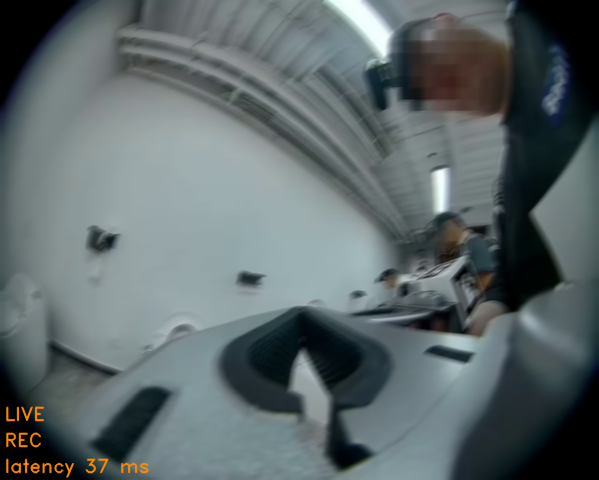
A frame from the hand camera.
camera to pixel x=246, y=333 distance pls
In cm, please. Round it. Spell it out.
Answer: seven centimetres
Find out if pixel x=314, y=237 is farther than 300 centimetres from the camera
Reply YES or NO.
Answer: NO
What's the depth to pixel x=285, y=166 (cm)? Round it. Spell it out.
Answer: one hundred forty-eight centimetres
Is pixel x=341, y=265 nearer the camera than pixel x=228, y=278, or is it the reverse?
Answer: pixel x=228, y=278
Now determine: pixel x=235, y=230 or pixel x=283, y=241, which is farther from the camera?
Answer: pixel x=283, y=241
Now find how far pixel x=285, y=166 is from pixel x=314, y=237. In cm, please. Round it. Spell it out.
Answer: eighty-seven centimetres
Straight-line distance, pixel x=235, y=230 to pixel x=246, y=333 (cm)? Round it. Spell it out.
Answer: one hundred fourteen centimetres
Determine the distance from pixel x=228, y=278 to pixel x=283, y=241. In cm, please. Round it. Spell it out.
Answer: sixty centimetres
